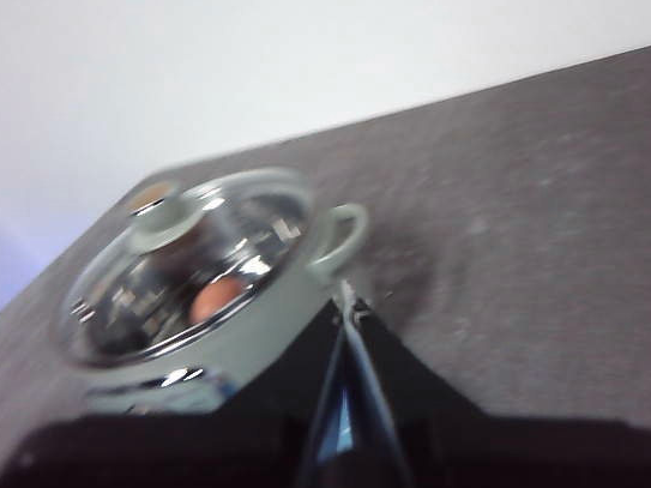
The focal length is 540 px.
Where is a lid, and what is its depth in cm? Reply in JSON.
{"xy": [175, 302], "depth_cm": 49.6}
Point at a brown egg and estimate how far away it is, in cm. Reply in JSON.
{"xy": [225, 288], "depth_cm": 47.9}
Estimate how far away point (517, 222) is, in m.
0.525
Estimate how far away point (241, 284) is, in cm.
49.9
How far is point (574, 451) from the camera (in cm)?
5.4
